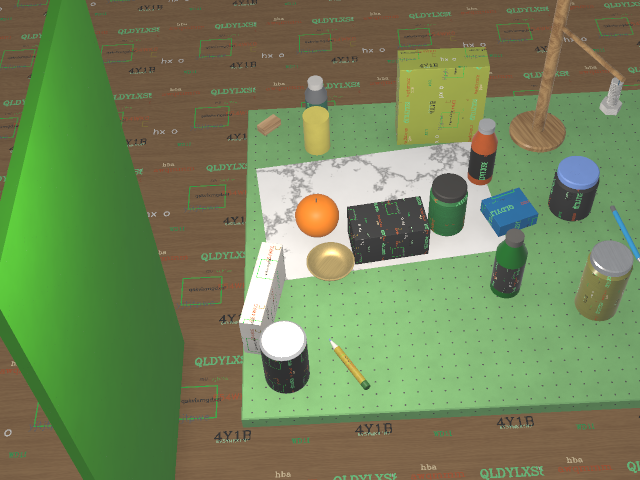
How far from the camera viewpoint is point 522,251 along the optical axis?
148.6 cm

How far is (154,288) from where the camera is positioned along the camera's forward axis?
2.19m

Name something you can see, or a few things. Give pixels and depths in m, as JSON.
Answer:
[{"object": "box", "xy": [388, 230], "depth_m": 1.581}]

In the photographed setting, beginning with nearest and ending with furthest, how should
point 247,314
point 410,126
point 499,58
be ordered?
point 247,314 < point 410,126 < point 499,58

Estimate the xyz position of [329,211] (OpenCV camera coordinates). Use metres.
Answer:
(0.017, -0.051, 1.620)

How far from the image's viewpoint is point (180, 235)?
2.85 m

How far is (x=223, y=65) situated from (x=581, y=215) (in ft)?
6.51

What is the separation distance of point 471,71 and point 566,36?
1884 millimetres

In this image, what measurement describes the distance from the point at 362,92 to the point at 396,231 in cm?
172.6

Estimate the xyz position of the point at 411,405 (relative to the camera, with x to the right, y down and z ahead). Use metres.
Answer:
(0.146, 0.264, 1.445)

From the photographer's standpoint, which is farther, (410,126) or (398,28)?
(398,28)

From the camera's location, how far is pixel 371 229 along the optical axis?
1.58 m

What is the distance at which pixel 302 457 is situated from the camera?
2.36 meters

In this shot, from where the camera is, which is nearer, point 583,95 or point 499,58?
point 583,95

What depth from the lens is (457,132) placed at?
1.78 m

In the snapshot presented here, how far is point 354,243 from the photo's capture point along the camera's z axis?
5.200ft

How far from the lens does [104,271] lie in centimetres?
171.5

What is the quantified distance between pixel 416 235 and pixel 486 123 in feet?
0.82
